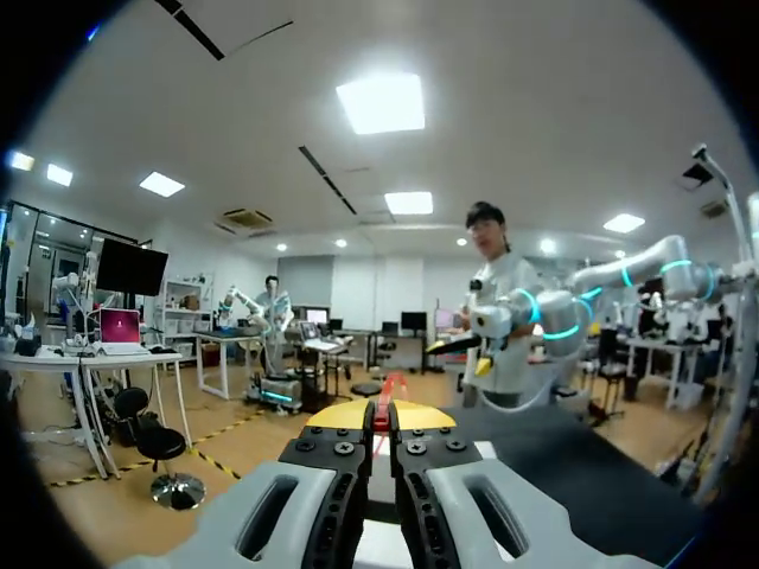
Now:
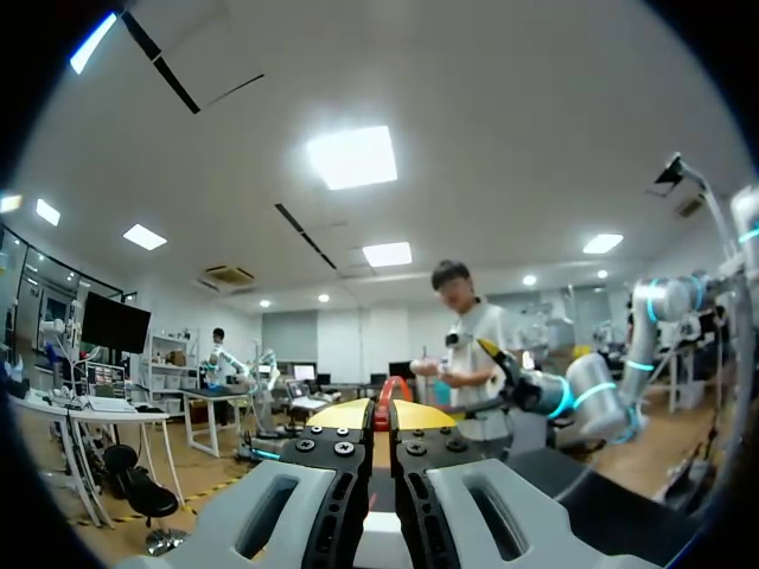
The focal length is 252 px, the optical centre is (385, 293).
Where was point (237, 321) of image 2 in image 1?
[253, 265]
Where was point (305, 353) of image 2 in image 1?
[319, 298]
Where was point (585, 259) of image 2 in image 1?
[605, 235]
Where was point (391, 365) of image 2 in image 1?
[404, 314]
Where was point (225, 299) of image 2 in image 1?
[242, 243]
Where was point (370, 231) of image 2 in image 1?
[393, 178]
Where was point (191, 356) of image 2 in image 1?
[205, 300]
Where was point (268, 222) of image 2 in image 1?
[290, 165]
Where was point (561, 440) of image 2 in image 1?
[562, 408]
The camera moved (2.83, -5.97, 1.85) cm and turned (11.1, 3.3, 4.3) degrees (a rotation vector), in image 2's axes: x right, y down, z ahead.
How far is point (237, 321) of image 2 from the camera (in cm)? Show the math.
Same point in image 1: (253, 265)
Lens distortion: too large to triangulate
Depth by eye ≈ 514.6 cm
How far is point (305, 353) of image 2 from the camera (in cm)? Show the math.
Same point in image 1: (319, 298)
Lens distortion: small
Without the rotation = (319, 298) rotated by (-11.1, -3.3, -4.3) degrees = (304, 354)
Parallax in x = 304 - 305 = -1 px, too small to triangulate
Depth by eye ≈ 523.3 cm
